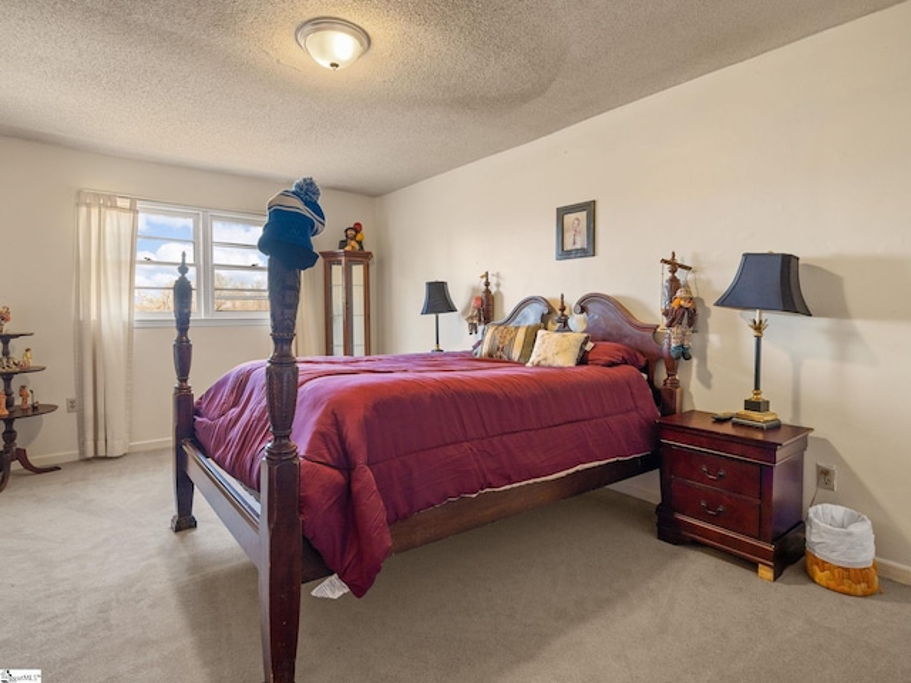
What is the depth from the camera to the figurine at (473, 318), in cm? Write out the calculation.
Edges: (474, 295), (474, 335)
Actual size parallel to the image plane ≈ 34.3 cm
Size in pixels = 335 − 295 = 40 px
Focal length ≈ 500 px
Depth = focal length × actual size / size in pixels = 500 × 34.3 / 40 = 428.8 cm
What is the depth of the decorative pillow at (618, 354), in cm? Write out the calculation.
Edges: (583, 356), (647, 361)
Actual size parallel to the image plane ≈ 39.0 cm
Size in pixels = √((647 − 583)² + (361 − 356)²) = 64 px
Depth = focal length × actual size / size in pixels = 500 × 39.0 / 64 = 304.7 cm
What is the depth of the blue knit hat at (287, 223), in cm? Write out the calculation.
Edges: (304, 177), (304, 270)
Actual size parallel to the image plane ≈ 27.1 cm
Size in pixels = 270 − 177 = 93 px
Depth = focal length × actual size / size in pixels = 500 × 27.1 / 93 = 145.7 cm
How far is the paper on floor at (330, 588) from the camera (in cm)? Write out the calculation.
Edges: (311, 596), (338, 576)
Actual size parallel to the image plane ≈ 10.7 cm
Size in pixels = √((338 − 311)² + (596 − 576)²) = 34 px
Depth = focal length × actual size / size in pixels = 500 × 10.7 / 34 = 157.4 cm
